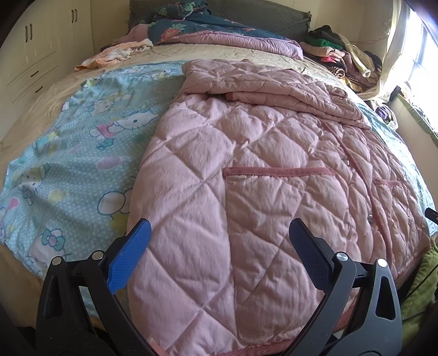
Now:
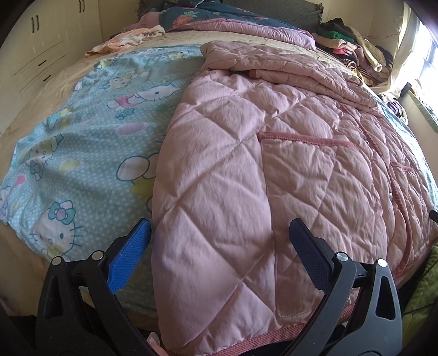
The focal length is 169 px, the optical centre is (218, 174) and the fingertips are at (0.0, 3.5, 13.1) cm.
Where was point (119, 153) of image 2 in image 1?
[99, 188]
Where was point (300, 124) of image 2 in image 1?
[271, 154]
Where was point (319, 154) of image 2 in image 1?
[285, 189]
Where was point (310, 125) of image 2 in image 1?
[281, 154]
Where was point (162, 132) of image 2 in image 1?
[136, 167]
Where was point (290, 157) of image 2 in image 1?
[252, 194]
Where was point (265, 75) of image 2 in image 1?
[242, 97]
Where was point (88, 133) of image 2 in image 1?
[72, 165]
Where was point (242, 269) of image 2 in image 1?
[201, 299]
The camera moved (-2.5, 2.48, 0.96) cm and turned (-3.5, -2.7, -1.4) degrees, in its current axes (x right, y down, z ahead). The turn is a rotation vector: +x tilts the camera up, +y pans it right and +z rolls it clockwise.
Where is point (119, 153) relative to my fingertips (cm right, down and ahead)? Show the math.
In image 1: (99, 188)
Lens distortion: too large to triangulate
Depth ≈ 15.9 cm
Right of the camera ≈ -10.8 cm
Down from the camera ≈ -2.3 cm
From the fingertips = (right, down, depth) − fingertips = (-10.8, -2.3, 15.9) − (0.0, 3.5, 13.1) = (-10.8, -5.8, 2.8) cm
Would closing now pinch that exact spot? no
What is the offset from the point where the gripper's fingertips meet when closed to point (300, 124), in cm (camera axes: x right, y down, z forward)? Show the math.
In image 1: (271, 154)
Lens distortion: too large to triangulate
Depth ≈ 17.1 cm
Right of the camera ≈ 9.4 cm
Down from the camera ≈ -5.7 cm
From the fingertips = (right, down, depth) − fingertips = (9.4, -5.7, 17.1) − (0.0, 3.5, 13.1) = (9.4, -9.2, 4.0) cm
Would closing now pinch that exact spot? no
